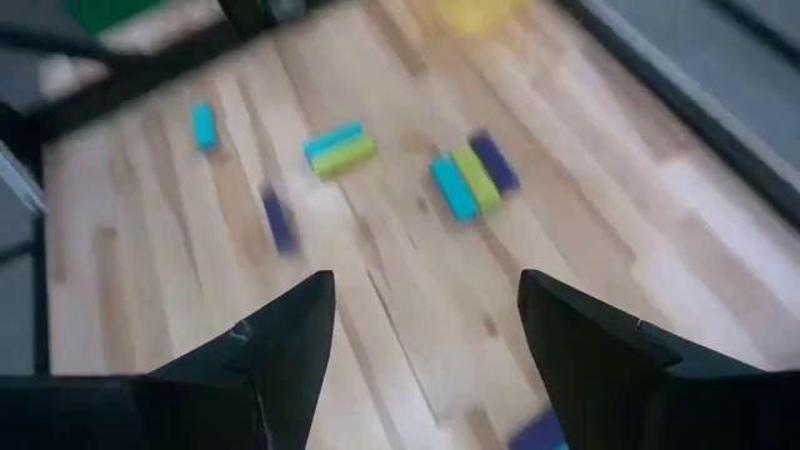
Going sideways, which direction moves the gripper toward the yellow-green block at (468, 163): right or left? right
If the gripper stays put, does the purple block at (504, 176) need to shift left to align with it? yes
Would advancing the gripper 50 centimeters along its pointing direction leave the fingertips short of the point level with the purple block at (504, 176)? no
